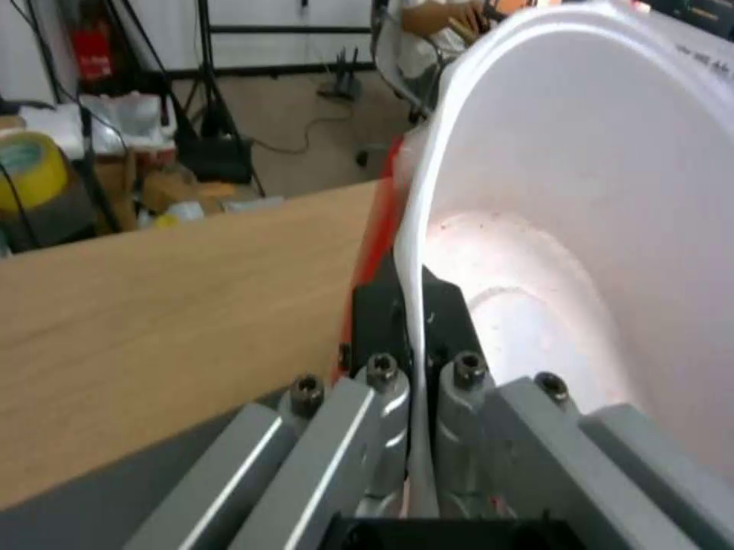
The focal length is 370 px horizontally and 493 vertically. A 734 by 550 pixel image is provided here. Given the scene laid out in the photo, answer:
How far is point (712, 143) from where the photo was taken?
18.6 centimetres

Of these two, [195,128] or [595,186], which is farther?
[195,128]

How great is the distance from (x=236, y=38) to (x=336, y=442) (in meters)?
3.005

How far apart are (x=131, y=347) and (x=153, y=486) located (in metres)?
0.139

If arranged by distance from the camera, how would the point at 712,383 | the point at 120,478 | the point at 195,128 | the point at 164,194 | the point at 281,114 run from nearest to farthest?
the point at 712,383, the point at 120,478, the point at 164,194, the point at 195,128, the point at 281,114

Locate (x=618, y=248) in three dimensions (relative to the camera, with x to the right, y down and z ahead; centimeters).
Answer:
(15.3, -1.3, 22.5)

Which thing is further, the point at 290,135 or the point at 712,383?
the point at 290,135

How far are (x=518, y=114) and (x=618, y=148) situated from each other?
0.063 metres

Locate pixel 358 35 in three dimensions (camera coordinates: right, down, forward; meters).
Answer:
(-0.070, -1.498, 3.057)

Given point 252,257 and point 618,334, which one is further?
point 252,257

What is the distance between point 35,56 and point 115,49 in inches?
27.03

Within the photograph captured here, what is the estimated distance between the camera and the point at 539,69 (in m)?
0.182

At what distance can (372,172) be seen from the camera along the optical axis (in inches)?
88.19

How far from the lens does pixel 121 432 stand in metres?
0.365

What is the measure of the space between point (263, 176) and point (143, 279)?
1.658 m

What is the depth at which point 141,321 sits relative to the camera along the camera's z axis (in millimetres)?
443

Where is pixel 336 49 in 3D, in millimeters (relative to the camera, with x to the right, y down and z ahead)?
(-243, -1398, 3026)

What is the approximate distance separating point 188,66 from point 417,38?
173.1 cm

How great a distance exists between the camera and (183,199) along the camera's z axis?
155.2 cm

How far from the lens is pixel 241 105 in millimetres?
2459

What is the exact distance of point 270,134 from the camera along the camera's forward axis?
2.301 metres

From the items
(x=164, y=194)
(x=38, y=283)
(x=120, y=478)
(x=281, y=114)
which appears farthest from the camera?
(x=281, y=114)

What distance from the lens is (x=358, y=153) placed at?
2351 mm
